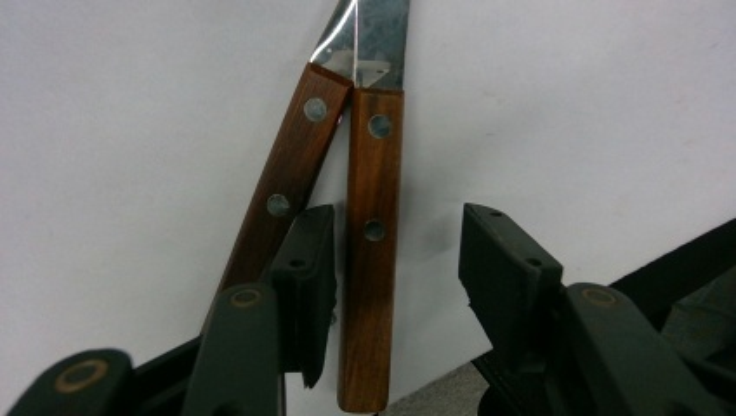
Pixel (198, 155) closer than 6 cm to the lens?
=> no
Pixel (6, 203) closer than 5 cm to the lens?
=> no
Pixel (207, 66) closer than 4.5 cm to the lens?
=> no
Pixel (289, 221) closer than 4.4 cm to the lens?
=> no
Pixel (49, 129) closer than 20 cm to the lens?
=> yes
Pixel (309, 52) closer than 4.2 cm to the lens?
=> no
